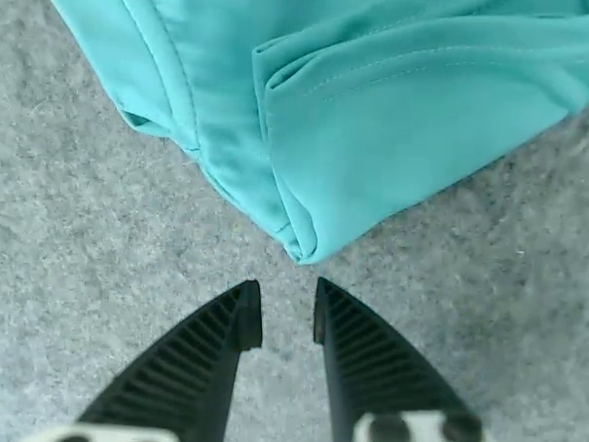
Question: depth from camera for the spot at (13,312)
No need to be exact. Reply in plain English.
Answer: The spot at (13,312) lies at roughly 205mm from the camera.

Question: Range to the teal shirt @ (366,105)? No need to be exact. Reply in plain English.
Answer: In this image, the depth of the teal shirt @ (366,105) is roughly 158mm.

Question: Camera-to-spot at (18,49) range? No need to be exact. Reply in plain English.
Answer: The camera sees the spot at (18,49) at a depth of 169mm.

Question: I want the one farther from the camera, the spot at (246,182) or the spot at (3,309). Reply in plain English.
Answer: Between the spot at (246,182) and the spot at (3,309), the more distant from the lens is the spot at (3,309).

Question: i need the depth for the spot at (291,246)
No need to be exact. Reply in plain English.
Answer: The spot at (291,246) appears at a camera distance of 179mm.

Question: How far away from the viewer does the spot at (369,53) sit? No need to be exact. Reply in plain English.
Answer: The z-distance from the camera to the spot at (369,53) is 154mm.

